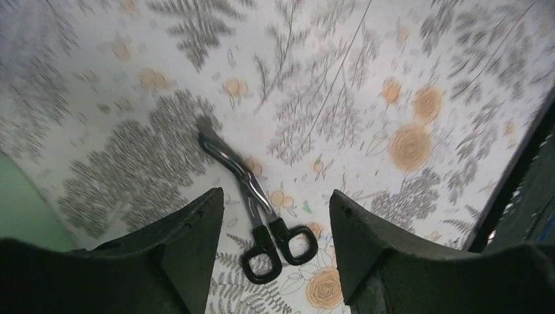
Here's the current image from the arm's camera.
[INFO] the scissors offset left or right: Left by 4.6 cm
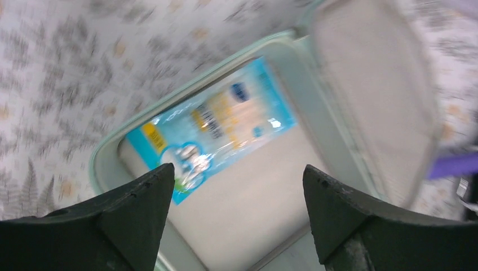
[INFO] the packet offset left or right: Left by 3.7 cm
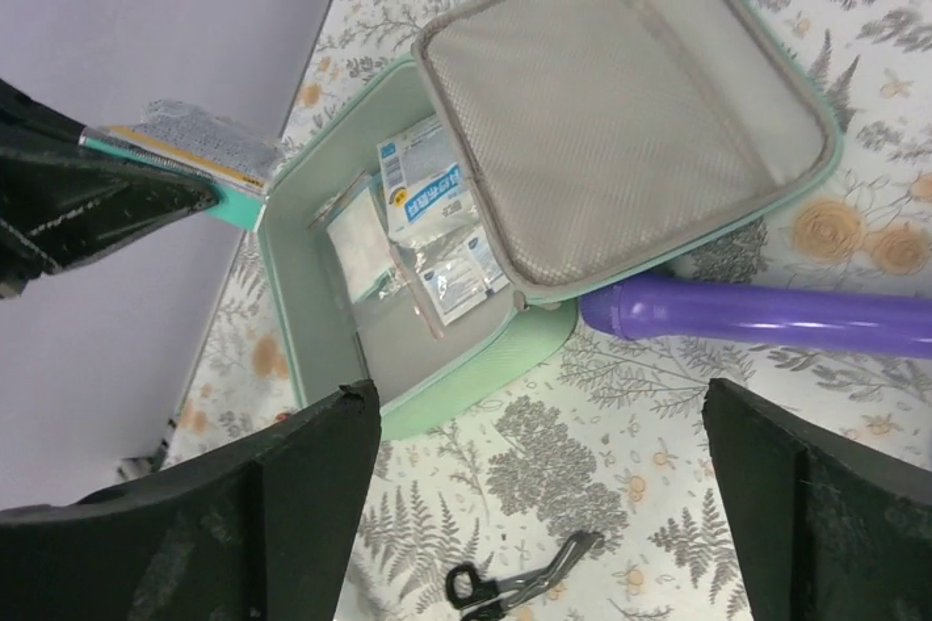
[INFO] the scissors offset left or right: Left by 5.6 cm
